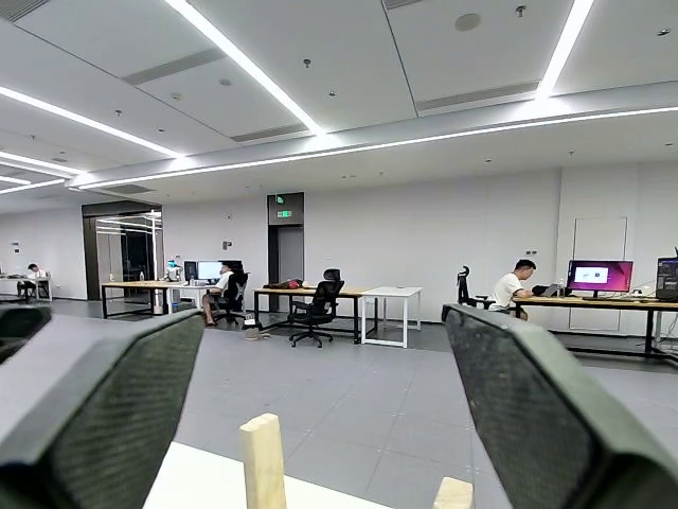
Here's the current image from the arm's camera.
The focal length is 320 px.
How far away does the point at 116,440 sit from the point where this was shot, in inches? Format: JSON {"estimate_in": 2.4}
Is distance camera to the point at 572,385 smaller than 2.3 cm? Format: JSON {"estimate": false}
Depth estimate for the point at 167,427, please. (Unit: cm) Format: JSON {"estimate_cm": 7.7}
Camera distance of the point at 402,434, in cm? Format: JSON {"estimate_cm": 184.0}
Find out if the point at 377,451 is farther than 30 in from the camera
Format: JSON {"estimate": true}
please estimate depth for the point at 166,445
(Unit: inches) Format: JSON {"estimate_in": 3.0}
